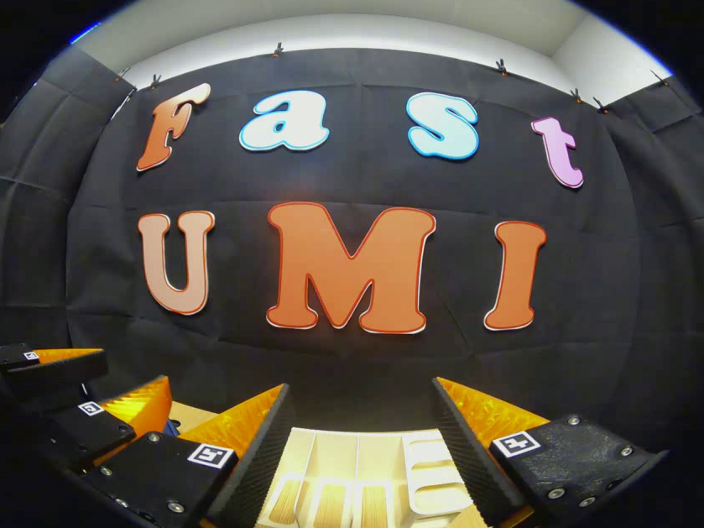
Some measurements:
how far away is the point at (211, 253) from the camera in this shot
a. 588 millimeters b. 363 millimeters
a.
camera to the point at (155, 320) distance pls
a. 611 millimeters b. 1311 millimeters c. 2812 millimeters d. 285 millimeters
a.
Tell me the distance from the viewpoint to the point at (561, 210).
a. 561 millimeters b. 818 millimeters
a.
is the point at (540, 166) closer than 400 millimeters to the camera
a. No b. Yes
a.
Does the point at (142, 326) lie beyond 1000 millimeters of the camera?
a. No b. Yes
a.
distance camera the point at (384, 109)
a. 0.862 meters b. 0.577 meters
b.
